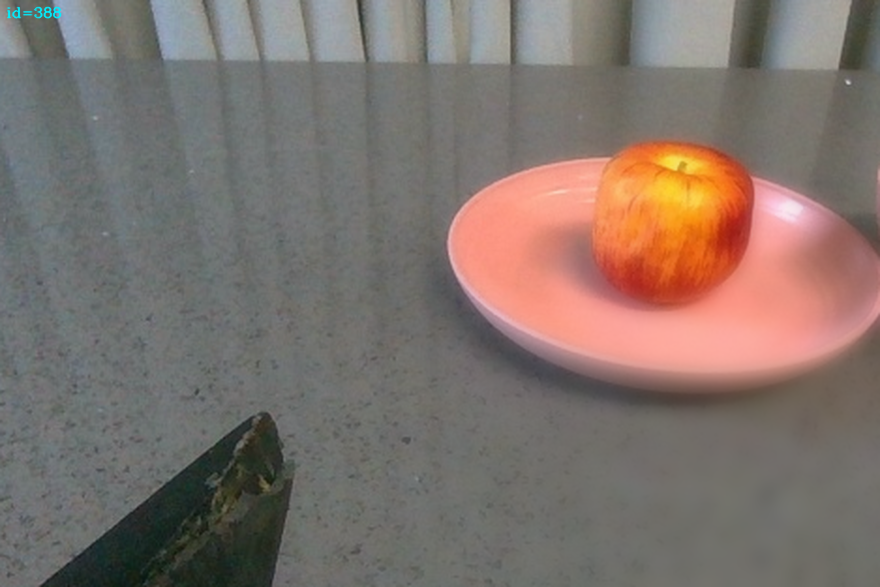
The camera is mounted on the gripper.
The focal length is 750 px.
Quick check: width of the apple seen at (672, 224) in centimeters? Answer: about 6.6cm
